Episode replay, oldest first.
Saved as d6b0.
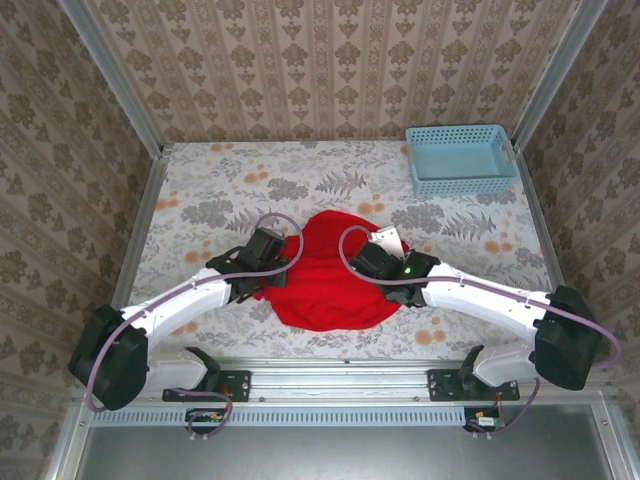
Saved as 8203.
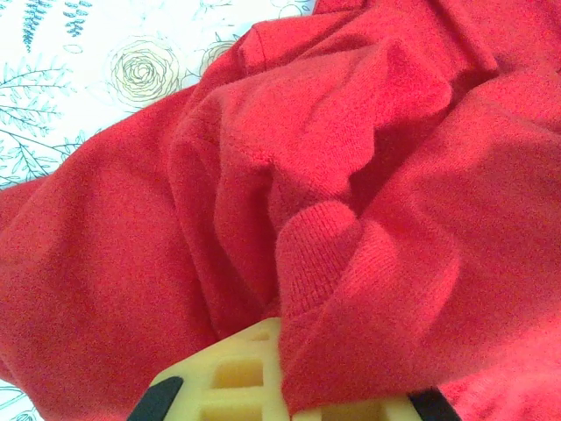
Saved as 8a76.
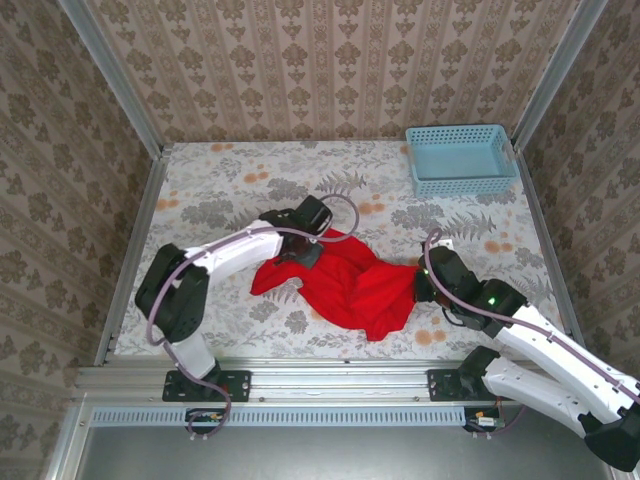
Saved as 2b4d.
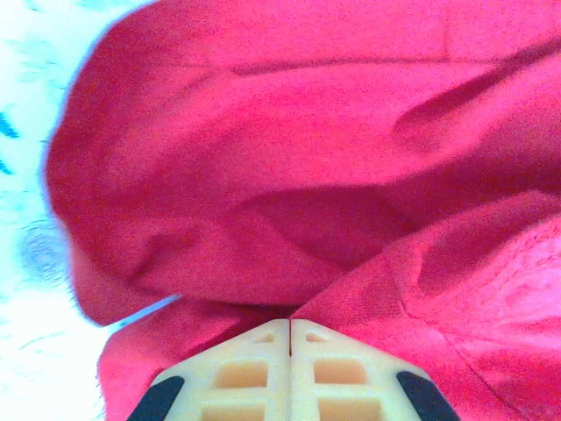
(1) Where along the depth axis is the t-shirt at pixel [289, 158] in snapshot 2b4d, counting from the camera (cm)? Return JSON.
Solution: {"estimate_cm": 14.1}
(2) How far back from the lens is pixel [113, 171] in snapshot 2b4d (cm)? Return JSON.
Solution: {"estimate_cm": 14.9}
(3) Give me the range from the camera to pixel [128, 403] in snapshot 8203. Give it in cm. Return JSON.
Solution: {"estimate_cm": 12.4}
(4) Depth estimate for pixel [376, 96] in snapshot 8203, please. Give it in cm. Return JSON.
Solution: {"estimate_cm": 12.6}
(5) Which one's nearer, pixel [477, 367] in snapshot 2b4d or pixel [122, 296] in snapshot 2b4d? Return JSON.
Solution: {"estimate": "pixel [477, 367] in snapshot 2b4d"}
